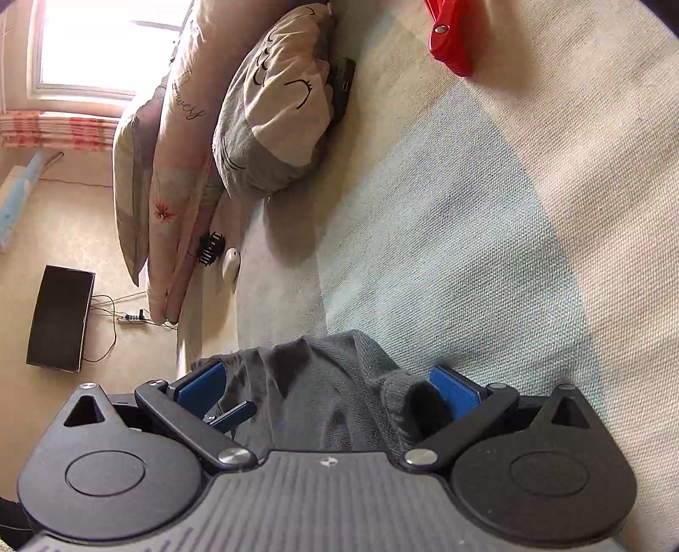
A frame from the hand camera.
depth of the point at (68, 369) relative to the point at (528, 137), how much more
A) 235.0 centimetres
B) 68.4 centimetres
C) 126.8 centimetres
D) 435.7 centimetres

C) 126.8 centimetres

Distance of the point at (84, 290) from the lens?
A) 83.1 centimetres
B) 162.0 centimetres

B) 162.0 centimetres

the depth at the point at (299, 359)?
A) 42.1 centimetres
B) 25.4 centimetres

B) 25.4 centimetres

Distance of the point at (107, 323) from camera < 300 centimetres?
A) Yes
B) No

A) Yes

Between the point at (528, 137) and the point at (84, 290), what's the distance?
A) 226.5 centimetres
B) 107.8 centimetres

A) 226.5 centimetres

